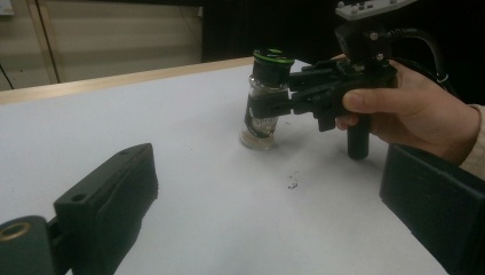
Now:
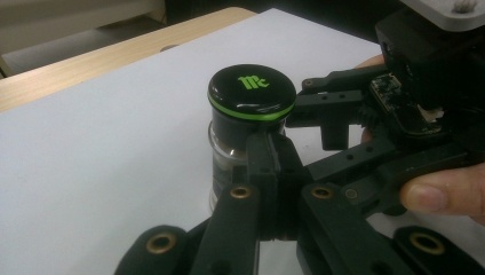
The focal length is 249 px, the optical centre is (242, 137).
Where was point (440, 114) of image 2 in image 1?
[363, 67]
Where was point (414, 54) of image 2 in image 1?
[343, 34]
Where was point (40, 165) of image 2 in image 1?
[137, 111]
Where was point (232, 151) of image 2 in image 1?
[261, 85]
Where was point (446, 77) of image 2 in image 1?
[356, 43]
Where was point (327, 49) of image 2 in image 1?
hidden
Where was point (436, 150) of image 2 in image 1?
[357, 79]
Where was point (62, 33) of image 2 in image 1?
[114, 75]
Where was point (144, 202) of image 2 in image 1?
[199, 133]
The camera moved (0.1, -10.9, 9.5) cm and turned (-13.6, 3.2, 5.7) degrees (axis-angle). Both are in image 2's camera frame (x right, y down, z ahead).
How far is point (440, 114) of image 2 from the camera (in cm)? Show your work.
In image 1: (363, 67)
Lens distortion: small
With the camera's turn undone = (363, 67) rotated by (13.6, -3.2, -5.7) degrees = (347, -12)
Shift in y = -12 - 114 = -126 px
Pixels from centre = -12 - 137 = -149 px
Depth = (focal length * move down - pixels from centre * move ahead) / shift = (249 * (-10.9) - (-149) * 9.5) / (-126) = (-2714.1 - (-1415.5)) / (-126) = -1298.6 / (-126) = 10.3 cm
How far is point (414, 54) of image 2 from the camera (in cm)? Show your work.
In image 1: (343, 34)
Lens distortion: small
With the camera's turn undone = (343, 34) rotated by (13.6, -3.2, -5.7) degrees = (325, -52)
Shift in y = -52 - 54 = -106 px
Pixels from centre = -52 - 137 = -189 px
Depth = (focal length * move down - pixels from centre * move ahead) / shift = (249 * (-10.9) - (-189) * 9.5) / (-106) = (-2714.1 - (-1795.5)) / (-106) = -918.6 / (-106) = 8.7 cm
